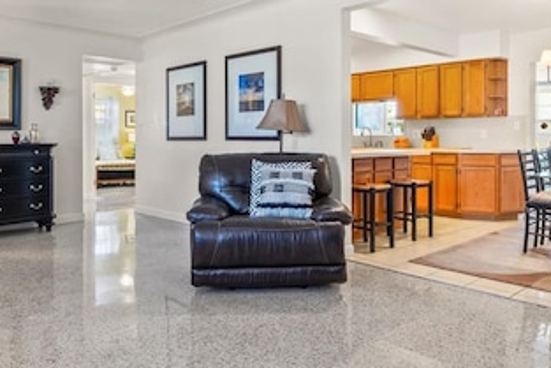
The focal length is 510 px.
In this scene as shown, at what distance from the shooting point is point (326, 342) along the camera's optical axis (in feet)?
8.82

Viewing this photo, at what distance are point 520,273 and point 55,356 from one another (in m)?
3.27

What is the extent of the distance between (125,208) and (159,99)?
178cm

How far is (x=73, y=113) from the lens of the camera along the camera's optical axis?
6239mm

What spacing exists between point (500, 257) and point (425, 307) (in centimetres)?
157

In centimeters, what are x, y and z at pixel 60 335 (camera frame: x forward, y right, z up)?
(274, -115, -80)

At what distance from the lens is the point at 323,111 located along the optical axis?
468cm

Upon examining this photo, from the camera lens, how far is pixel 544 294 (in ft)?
11.4

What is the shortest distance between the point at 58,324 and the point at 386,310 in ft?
6.27

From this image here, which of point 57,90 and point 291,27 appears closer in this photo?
point 291,27

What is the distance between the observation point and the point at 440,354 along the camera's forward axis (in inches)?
101

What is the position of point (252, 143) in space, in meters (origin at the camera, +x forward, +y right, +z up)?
(5.48, -0.25, 0.45)

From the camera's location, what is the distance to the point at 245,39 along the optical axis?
542cm

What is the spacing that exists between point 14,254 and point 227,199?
205cm

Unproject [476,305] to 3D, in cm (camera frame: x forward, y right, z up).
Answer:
(328, 126, -75)

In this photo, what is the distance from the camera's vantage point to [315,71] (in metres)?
4.70

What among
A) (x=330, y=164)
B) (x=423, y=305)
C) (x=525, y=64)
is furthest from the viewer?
(x=525, y=64)

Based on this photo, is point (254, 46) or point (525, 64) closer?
point (254, 46)

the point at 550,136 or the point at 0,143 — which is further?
the point at 550,136

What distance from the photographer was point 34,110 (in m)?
5.95

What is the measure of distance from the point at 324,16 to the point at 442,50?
2733 mm

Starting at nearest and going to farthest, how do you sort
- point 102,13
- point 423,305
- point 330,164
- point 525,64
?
point 423,305 < point 330,164 < point 102,13 < point 525,64

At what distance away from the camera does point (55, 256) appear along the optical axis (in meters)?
4.50
